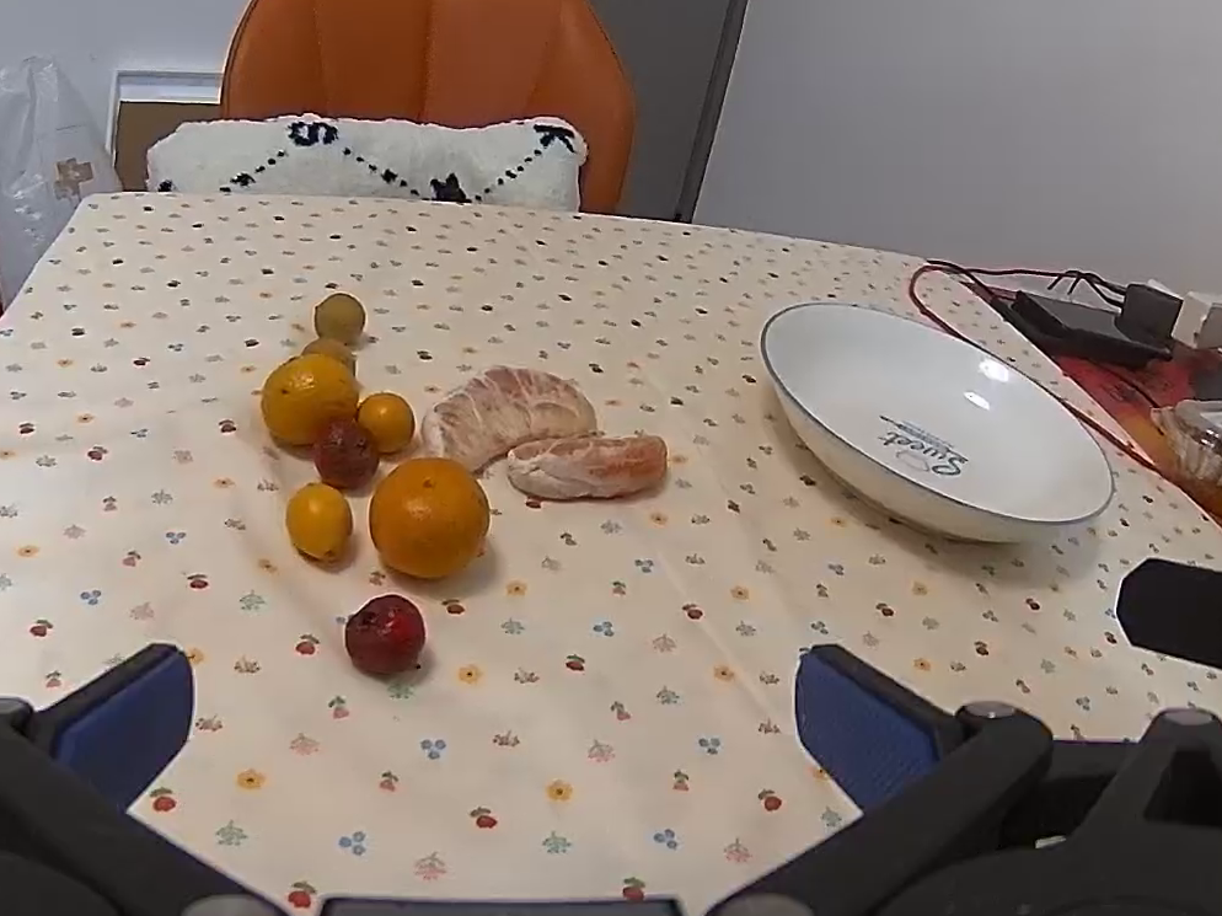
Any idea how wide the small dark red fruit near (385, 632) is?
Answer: Around 0.026m
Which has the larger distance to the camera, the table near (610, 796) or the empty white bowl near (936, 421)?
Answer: The empty white bowl
